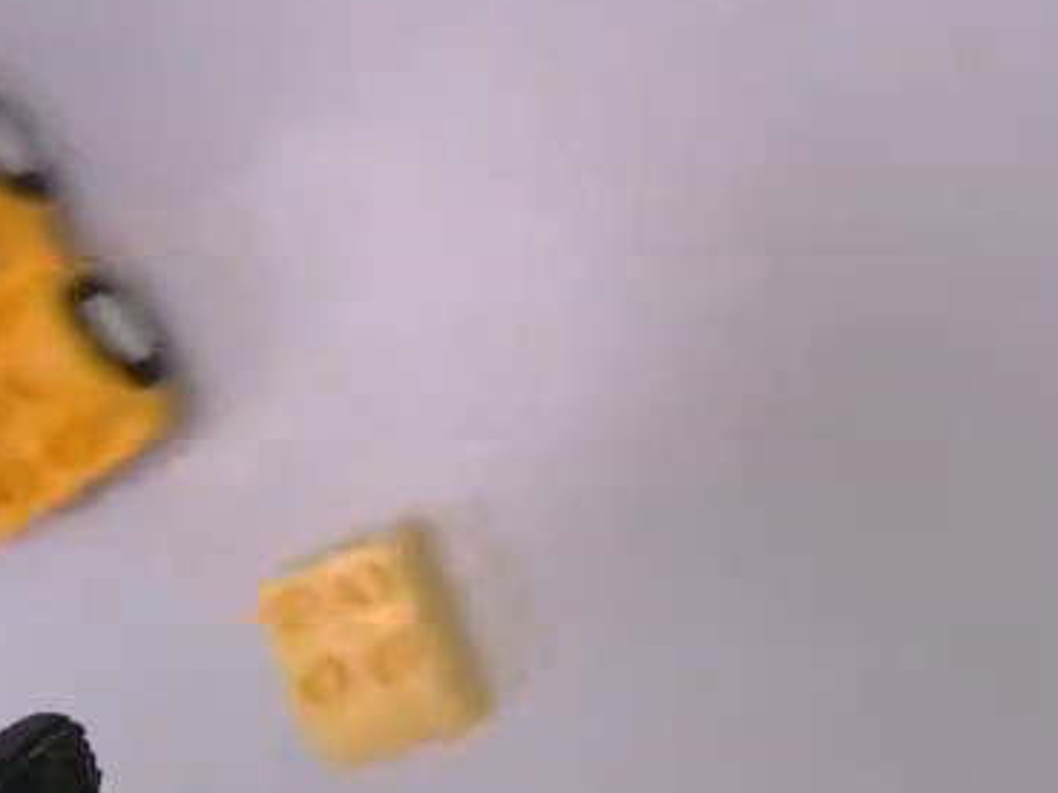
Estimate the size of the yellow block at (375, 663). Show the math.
True size ≈ 4.5 cm
Edges: (335, 553), (407, 747)
Size in the image = √((407 − 335)² + (747 − 553)²) = 207 px
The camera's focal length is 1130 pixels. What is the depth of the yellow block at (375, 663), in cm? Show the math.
Distance from the camera = focal length × true size / size in the image = 1130 × 4.5 / 207 = 24.6 cm
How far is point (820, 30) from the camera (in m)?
0.239
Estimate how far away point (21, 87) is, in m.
0.252
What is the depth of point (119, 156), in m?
0.251
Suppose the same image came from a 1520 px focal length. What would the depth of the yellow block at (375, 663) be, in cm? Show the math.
Distance from the camera = focal length × true size / size in the image = 1520 × 4.5 / 207 = 33.0 cm
